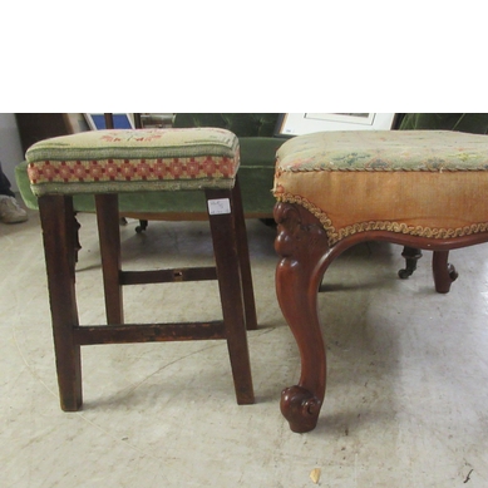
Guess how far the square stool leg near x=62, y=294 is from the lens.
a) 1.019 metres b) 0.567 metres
a

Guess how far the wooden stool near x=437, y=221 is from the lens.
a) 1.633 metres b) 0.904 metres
b

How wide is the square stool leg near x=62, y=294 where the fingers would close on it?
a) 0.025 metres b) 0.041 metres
b

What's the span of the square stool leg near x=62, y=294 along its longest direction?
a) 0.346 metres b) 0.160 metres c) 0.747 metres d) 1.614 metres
a

